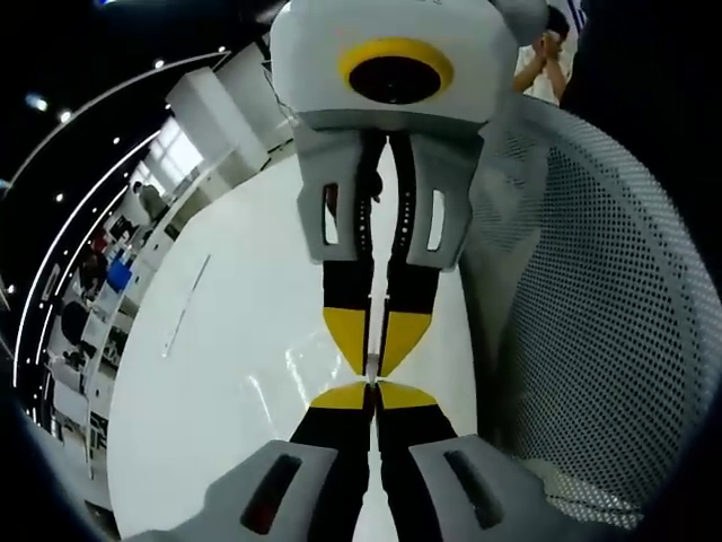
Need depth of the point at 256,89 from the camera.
The point at 256,89 appears at a camera distance of 326.8 centimeters.
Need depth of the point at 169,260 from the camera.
The point at 169,260 appears at a camera distance of 79.7 centimeters.
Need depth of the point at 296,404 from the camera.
The point at 296,404 appears at a camera distance of 21.9 centimeters.
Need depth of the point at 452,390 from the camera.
The point at 452,390 appears at a camera distance of 17.5 centimeters.
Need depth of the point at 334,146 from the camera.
The point at 334,146 appears at a camera distance of 9.3 centimeters.
